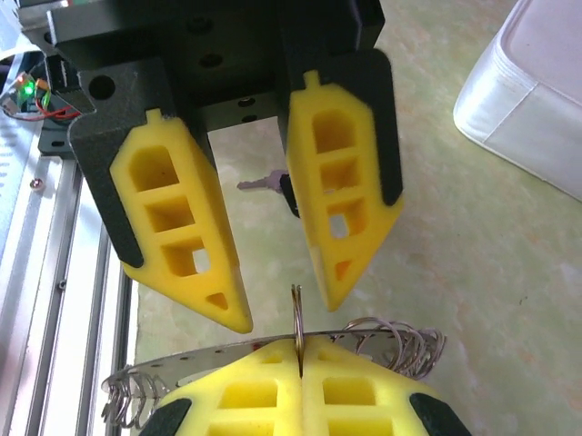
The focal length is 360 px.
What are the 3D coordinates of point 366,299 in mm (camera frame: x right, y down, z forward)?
(61, 68, 300)

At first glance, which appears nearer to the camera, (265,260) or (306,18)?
(306,18)

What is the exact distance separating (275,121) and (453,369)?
11.29 inches

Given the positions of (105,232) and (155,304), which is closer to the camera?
(155,304)

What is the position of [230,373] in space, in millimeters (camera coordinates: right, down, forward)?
(-13, 32, 73)

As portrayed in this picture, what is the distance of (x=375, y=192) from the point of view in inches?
3.74

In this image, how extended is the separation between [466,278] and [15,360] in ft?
1.19

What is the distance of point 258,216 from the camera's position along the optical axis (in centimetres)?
32.3

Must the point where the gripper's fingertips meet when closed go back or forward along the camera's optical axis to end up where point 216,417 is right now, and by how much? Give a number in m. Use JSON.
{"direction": "back", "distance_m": 0.034}

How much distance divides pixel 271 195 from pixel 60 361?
0.685ft

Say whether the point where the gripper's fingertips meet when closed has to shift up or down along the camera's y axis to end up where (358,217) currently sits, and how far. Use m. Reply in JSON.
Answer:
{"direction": "up", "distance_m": 0.037}

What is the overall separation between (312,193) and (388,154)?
0.074 ft

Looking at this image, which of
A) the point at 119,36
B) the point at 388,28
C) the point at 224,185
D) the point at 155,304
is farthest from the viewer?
the point at 388,28

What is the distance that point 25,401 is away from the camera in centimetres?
23.4

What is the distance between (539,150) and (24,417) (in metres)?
0.50

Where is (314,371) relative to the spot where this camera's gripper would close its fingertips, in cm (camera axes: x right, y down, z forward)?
(0.2, -0.5, -2.0)

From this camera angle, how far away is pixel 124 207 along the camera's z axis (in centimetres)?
8.7

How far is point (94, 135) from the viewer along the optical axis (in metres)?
0.08

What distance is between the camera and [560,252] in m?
0.35

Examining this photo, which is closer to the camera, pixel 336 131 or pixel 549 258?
pixel 336 131

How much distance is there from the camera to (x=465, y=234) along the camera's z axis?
1.132 feet

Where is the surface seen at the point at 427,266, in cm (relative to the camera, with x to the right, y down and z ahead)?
(12.3, 4.4, 32.3)

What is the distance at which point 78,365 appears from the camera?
0.25m

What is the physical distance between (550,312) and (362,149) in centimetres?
32.9

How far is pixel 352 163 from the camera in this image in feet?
0.31

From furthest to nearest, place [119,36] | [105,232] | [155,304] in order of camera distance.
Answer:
[105,232]
[155,304]
[119,36]

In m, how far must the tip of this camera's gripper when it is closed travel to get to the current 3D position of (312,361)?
0.02
